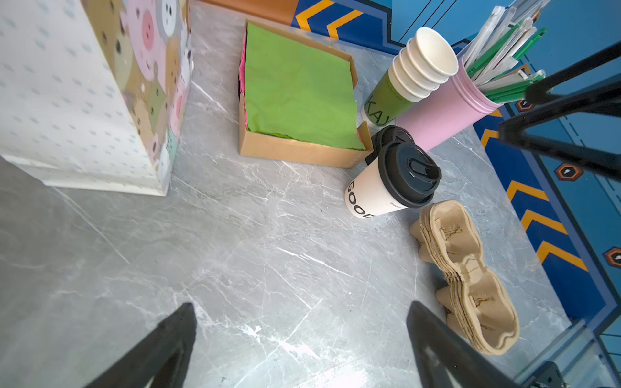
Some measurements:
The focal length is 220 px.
how far left or right do the fingers have to go to be in line with the green napkin @ [300, 101]
Give it in metres. Answer in a sentence.
The off-center distance of the green napkin @ [300, 101] from the gripper centerline is 0.004 meters to the left.
How should the jaws travel relative to themselves to get to the cardboard box @ [257, 144] in metres? Answer in a sentence.
The hand-frame displacement from the fingertips to the cardboard box @ [257, 144] is 0.064 meters to the left, 0.005 meters up and 0.232 meters forward.
Relative to the gripper, how far over to the left or right is the black lid @ [410, 173] in metres? Answer in a sentence.
In the left-right direction, the black lid @ [410, 173] is displaced from the claw by 0.133 meters to the right.
Based on the wrist camera, what up or down move of the end effector aligns it with the green napkin @ [300, 101] in metres? Answer in a sentence.
Aligning the fingers with the green napkin @ [300, 101], as seen in the wrist camera, takes a vertical move of 0.050 meters up.
Determine the axial distance between the fingertips and the green napkin @ [300, 101]. Give it in metres. Answer in a sentence.
The approach depth from the fingertips to the green napkin @ [300, 101] is about 0.303 meters.
